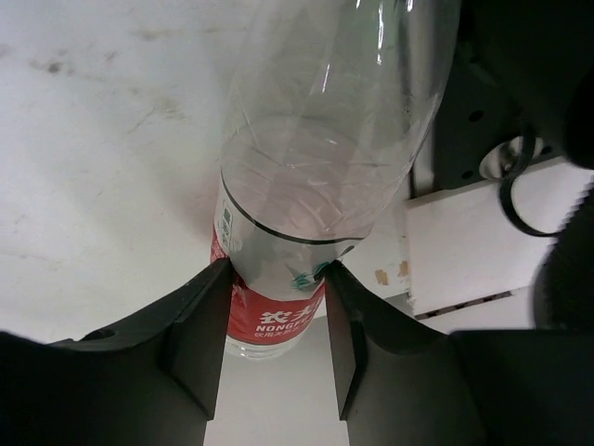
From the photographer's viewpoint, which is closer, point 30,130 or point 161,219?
point 30,130

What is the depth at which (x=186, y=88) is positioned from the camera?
5.39 inches

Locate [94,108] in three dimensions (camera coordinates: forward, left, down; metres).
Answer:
(0.137, 0.078, -0.046)

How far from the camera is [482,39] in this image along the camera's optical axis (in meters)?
0.128

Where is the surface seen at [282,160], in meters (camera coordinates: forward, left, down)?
(0.118, 0.005, -0.022)

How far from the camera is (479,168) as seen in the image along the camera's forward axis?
0.189 metres

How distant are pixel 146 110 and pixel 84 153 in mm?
36

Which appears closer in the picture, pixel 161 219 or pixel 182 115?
pixel 182 115

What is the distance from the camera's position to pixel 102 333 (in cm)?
7.4

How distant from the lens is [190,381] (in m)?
0.087

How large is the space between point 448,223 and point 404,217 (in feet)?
0.103

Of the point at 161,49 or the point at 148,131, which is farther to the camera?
the point at 148,131

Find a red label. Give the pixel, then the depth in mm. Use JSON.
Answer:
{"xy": [278, 311], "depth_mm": 147}

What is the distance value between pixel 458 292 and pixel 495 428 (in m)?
0.322

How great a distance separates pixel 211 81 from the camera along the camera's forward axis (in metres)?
0.136

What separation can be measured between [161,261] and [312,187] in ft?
0.476

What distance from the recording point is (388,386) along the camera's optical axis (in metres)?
0.071

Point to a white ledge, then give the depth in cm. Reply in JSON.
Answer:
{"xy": [483, 251], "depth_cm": 27.7}

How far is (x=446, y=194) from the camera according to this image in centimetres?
21.0
